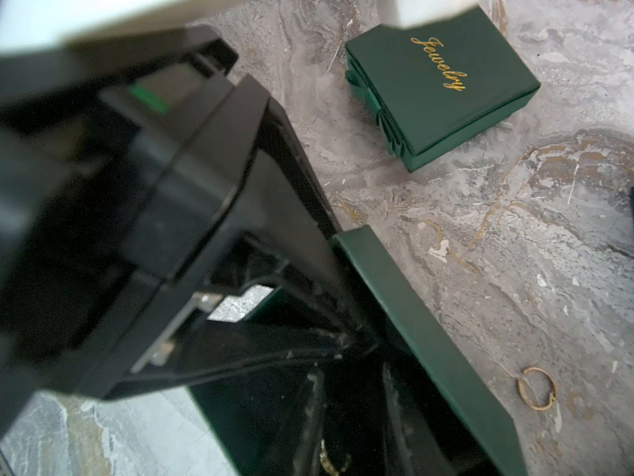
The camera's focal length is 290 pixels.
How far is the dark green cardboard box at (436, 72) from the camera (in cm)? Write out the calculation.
Real span ≈ 9.2 cm
Edge pixels: (371, 111), (502, 35)
Apparent span = √((502 - 371)² + (111 - 35)²) = 151 px
Depth = focal length · real span / apparent span = 290 · 9.2 / 151 = 17.7 cm
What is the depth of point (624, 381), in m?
0.16
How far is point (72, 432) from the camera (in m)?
0.17
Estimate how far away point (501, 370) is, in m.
0.16
